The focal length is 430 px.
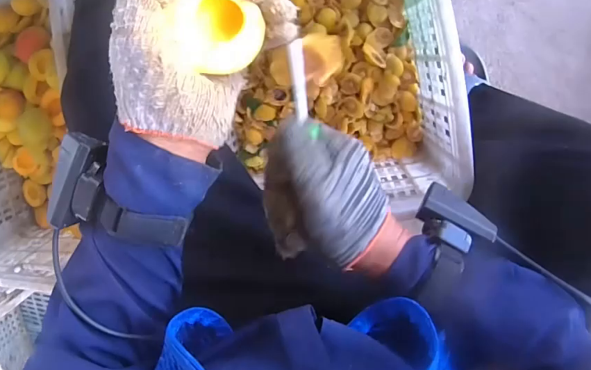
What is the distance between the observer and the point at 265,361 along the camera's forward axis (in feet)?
1.023

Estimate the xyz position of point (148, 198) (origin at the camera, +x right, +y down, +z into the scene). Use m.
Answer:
(-0.096, 0.009, 0.269)

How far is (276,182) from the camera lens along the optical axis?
32.3cm

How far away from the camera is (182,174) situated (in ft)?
0.894

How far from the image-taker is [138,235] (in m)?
0.283

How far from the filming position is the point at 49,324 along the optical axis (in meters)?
0.300

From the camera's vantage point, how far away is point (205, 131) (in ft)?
0.888

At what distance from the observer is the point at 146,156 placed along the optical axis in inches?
10.06

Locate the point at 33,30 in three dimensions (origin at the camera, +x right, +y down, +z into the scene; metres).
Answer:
(-0.444, -0.273, 0.606)

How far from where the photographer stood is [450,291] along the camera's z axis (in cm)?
30.9

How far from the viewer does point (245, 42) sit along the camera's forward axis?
0.267 m

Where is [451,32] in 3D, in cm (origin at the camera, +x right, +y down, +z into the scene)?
(18.9, -17.1, 45.3)
